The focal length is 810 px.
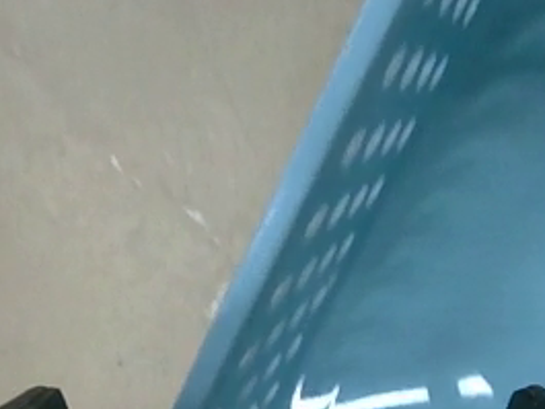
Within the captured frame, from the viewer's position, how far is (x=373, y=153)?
0.159 metres

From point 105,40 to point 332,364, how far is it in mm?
108

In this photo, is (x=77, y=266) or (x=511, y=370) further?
(x=77, y=266)

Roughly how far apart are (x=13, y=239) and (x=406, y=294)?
11.9 cm

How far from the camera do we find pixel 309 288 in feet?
0.582

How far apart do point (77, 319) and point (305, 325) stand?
82mm

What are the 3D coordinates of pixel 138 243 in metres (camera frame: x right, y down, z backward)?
(-0.038, 0.012, -0.234)

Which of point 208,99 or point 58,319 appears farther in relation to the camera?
point 58,319

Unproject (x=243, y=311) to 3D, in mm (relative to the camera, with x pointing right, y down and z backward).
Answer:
(-5, 19, -138)

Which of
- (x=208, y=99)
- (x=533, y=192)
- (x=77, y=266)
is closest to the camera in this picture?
(x=533, y=192)

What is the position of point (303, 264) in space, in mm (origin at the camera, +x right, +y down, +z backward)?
(6, 12, -157)

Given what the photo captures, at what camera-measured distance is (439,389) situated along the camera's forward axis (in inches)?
8.44

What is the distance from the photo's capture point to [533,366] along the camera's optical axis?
20.6cm

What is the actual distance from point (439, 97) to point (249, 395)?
0.274 feet

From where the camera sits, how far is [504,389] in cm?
20.9

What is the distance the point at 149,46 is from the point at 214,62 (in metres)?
0.019

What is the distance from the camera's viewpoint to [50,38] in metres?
0.231

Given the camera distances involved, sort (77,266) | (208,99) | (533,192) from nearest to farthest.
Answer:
(533,192) → (208,99) → (77,266)

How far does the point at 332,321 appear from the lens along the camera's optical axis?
21.9 cm

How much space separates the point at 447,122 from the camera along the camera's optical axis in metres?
0.202

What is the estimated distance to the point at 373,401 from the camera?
0.723 feet

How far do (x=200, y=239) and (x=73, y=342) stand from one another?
0.055m
